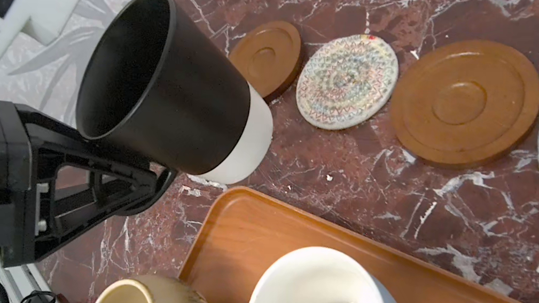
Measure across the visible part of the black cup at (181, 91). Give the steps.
True span ≈ 7.3 cm
Edge pixels: (158, 162), (202, 33)
Span in the image = √((202 − 158)² + (162 − 33)²) = 136 px
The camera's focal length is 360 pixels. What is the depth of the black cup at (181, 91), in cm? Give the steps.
Distance from the camera = focal length × true span ÷ span in the image = 360 × 7.3 ÷ 136 = 19.3 cm
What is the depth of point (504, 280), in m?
0.247
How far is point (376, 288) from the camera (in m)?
0.184
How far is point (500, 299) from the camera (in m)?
0.232
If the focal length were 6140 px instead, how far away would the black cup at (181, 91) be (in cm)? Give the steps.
Distance from the camera = focal length × true span ÷ span in the image = 6140 × 7.3 ÷ 136 = 329.6 cm
